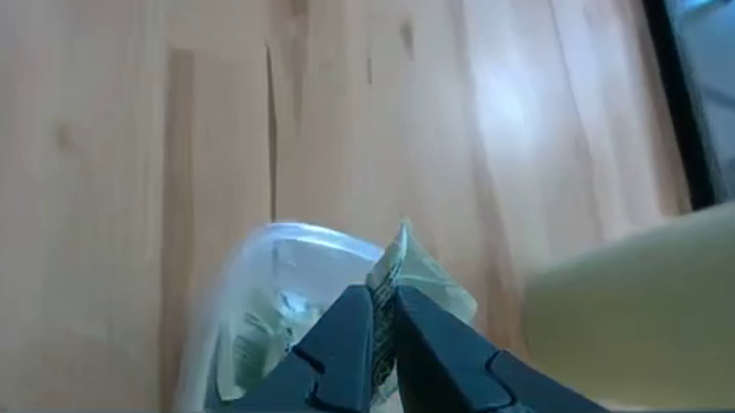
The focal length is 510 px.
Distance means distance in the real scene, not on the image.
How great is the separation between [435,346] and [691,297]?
0.169 m

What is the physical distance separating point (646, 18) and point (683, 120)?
0.332 feet

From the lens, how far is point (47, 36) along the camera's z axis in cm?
18.1

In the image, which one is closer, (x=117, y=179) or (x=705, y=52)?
(x=117, y=179)

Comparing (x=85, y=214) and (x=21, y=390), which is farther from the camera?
(x=85, y=214)

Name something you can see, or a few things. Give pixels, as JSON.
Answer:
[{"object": "smaller squarish cup", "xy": [261, 314]}]

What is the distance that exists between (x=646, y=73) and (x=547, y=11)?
0.119m

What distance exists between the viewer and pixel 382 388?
10.1 cm

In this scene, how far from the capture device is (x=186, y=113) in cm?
20.3

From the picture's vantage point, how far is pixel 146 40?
20.2 cm

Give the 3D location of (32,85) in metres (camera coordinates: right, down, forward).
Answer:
(-0.117, -0.042, 0.174)

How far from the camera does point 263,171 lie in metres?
0.214

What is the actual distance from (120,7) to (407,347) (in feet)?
0.599

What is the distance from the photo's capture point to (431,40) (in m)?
0.297

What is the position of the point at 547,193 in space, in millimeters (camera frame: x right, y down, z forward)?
(109, -7, 316)

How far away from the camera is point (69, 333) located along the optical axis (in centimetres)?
15.9

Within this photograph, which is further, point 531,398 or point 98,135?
point 98,135

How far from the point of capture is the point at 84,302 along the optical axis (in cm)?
16.4
